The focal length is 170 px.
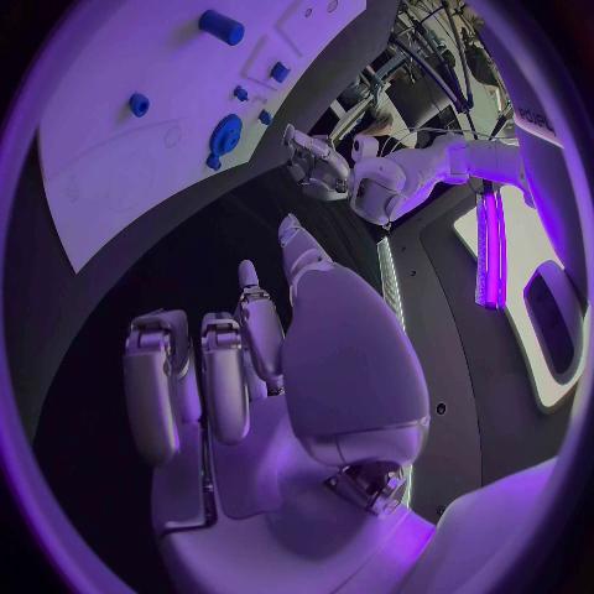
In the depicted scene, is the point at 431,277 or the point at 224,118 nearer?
the point at 224,118

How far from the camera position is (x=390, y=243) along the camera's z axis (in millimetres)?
2133

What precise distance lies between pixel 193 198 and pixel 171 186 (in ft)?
0.35

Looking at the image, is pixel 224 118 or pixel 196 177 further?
pixel 196 177

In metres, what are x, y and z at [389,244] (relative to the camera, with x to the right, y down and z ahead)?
(1.420, -0.607, 2.157)

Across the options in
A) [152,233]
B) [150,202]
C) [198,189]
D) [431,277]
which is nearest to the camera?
[150,202]

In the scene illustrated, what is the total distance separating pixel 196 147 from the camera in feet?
0.60

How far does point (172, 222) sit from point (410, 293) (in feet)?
6.26

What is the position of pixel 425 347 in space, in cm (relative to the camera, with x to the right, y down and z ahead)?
(111.1, 34.1, 110.9)

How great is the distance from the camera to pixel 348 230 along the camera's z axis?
5.681 ft

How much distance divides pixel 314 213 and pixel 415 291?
46.92 inches

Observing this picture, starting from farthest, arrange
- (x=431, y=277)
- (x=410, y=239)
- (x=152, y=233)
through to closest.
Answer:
(x=410, y=239)
(x=431, y=277)
(x=152, y=233)

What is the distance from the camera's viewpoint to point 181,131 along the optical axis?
5.45 inches

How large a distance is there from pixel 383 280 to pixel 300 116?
6.373ft

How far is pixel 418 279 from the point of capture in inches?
57.47

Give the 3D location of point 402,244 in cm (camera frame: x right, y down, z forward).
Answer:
(147.7, -55.4, 190.1)

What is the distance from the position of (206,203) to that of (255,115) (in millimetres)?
205

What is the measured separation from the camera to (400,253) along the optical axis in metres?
1.87

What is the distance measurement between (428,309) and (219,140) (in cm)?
172.4

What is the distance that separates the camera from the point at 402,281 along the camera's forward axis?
5.407ft

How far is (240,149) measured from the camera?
0.968 ft

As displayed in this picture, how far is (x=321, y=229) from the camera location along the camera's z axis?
51.73 inches

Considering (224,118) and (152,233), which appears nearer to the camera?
(224,118)
